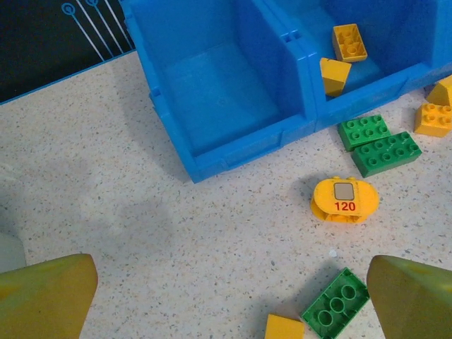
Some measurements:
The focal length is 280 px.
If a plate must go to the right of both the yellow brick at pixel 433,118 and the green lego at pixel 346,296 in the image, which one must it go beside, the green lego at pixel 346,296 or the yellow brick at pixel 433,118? The yellow brick
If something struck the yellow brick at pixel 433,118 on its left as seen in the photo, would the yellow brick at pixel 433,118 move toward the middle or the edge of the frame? The edge
